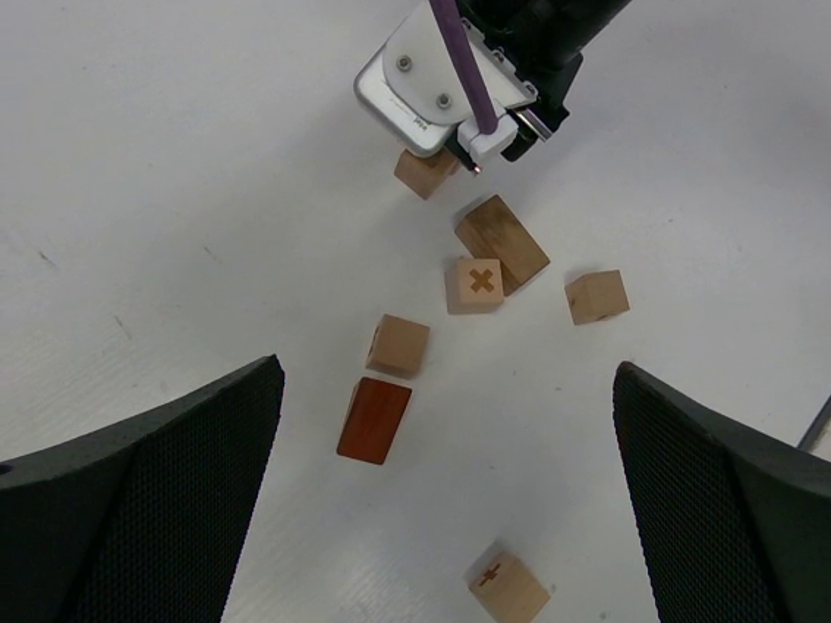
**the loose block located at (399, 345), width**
Roughly 0.032 meters

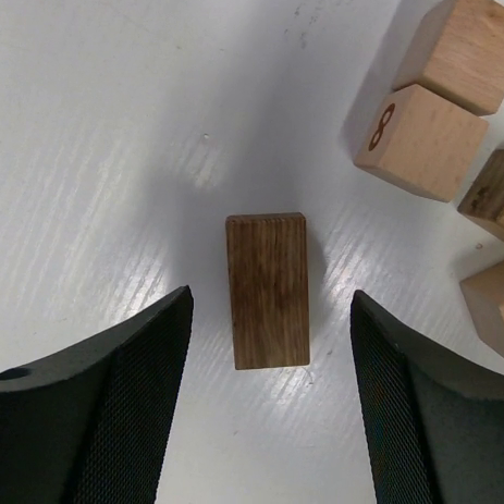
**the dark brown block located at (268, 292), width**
Roughly 0.030 meters

